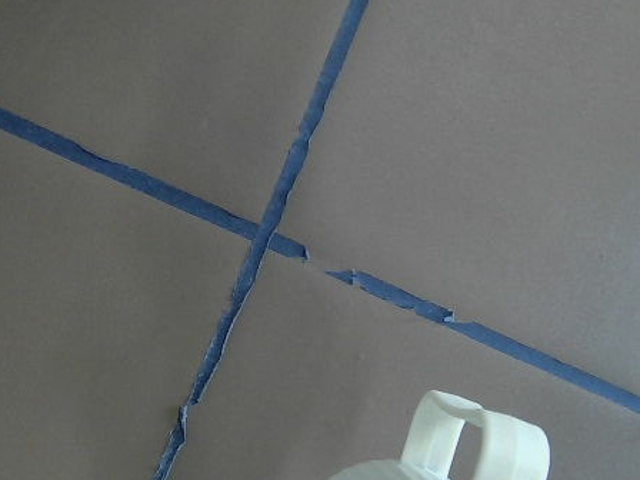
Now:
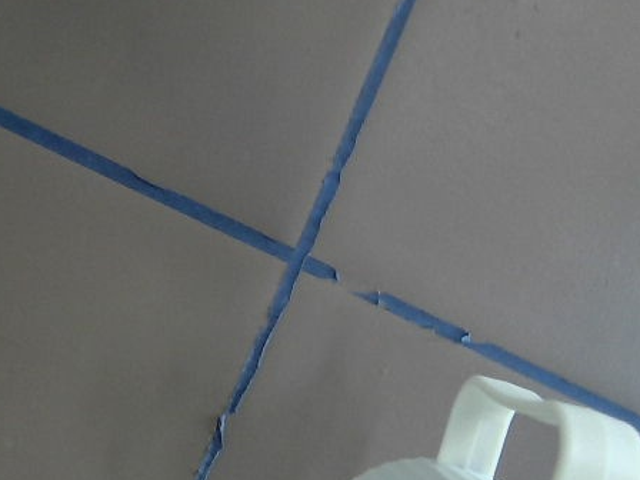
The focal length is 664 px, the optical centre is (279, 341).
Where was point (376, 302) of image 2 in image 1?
[350, 281]
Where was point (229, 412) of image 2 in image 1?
[191, 402]
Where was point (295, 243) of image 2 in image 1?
[259, 219]
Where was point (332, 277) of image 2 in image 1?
[301, 256]
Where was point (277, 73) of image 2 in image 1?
[235, 32]
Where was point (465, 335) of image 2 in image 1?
[448, 314]
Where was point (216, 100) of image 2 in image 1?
[168, 63]
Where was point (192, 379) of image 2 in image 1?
[150, 368]
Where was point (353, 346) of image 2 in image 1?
[326, 329]
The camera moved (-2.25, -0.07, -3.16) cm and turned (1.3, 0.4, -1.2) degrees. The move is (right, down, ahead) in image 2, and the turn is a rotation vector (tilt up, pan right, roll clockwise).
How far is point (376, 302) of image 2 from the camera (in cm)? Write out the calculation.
Match in image 1: (350, 281)
Lens distortion: small
With the camera's turn undone = (350, 281) rotated by (-1.3, -0.4, 1.2) degrees = (346, 298)
Parallax in x = 346 - 376 = -30 px
Pixels from centre = 346 - 279 = 67 px
Depth = (focal length · move right - pixels from centre · move ahead) / parallax = (664 · (-2.25) - 67 · (-3.16)) / (-30) = (-1494 - (-211.72)) / (-30) = -1282.28 / (-30) = 42.7 cm
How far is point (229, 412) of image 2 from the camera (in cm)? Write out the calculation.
Match in image 1: (191, 402)
Lens distortion: small
With the camera's turn undone = (191, 402) rotated by (-1.3, -0.4, 1.2) degrees = (185, 415)
Parallax in x = 185 - 229 = -44 px
Pixels from centre = 185 - 279 = -94 px
Depth = (focal length · move right - pixels from centre · move ahead) / parallax = (664 · (-2.25) - (-94) · (-3.16)) / (-44) = (-1494 - 297.04) / (-44) = -1791.04 / (-44) = 40.7 cm
